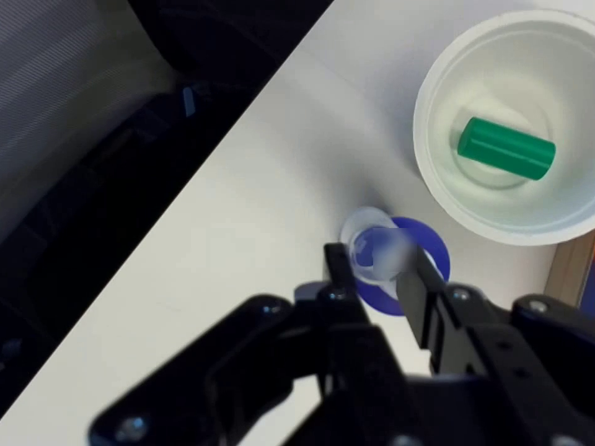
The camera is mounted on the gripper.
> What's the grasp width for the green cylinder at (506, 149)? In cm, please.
3
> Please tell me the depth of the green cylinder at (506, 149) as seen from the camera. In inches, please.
13
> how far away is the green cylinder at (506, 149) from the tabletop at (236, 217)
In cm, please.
21
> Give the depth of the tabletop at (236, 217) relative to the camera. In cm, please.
38
